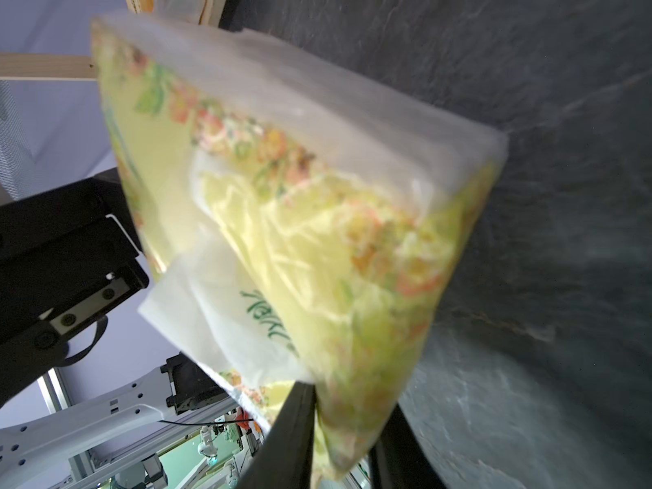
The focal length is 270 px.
**Distance of pixel (225,407) from the lens?**
The camera is 545mm from pixel (225,407).

**Report the depth value at pixel (540,196).**
It's roughly 69mm from the lens.

**What's the spatial distance between pixel (589,169) and pixel (485,271)?**
My estimate is 38mm.

**Compute the depth of pixel (485,271) in camera coordinates.**
Maybe 87mm.

